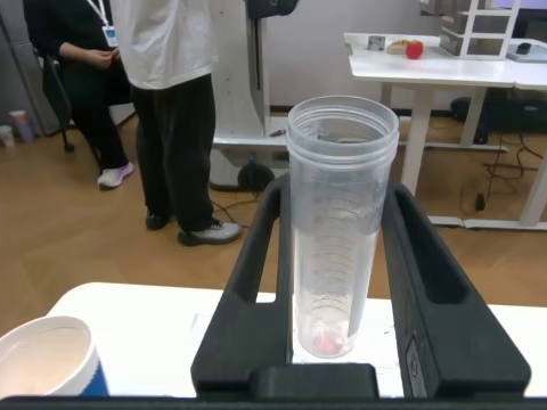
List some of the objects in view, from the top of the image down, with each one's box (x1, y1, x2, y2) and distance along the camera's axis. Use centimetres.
white rack: [422, 0, 521, 60], 160.5 cm
red apple: [407, 41, 424, 59], 162.7 cm
paper cup: [9, 110, 28, 126], 248.5 cm
paper cup: [18, 123, 35, 144], 256.3 cm

